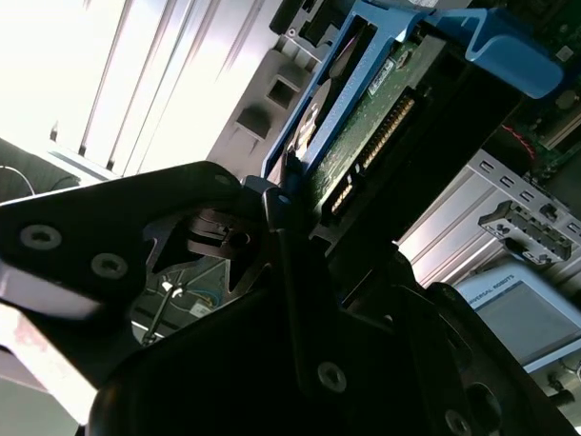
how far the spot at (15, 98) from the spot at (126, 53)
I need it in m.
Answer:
Just about 0.169 m.
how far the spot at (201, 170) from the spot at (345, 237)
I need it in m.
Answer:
Just about 0.048 m.
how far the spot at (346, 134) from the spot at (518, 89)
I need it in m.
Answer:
Just about 0.057 m.
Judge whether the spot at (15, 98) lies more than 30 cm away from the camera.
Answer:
yes
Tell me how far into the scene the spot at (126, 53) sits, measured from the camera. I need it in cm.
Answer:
Estimated at 43.0 cm.
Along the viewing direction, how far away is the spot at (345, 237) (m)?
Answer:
It's roughly 0.118 m from the lens.
